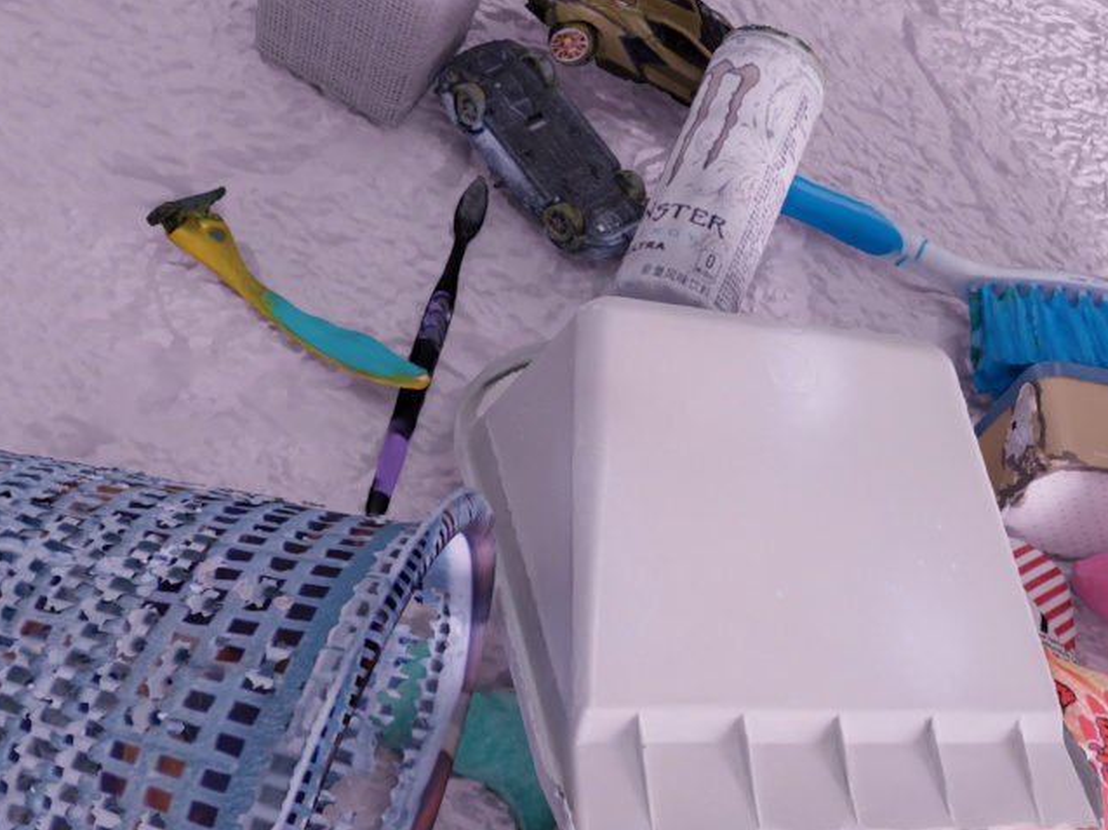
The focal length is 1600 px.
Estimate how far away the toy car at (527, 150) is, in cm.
75.4
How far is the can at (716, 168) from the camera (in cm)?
74.6
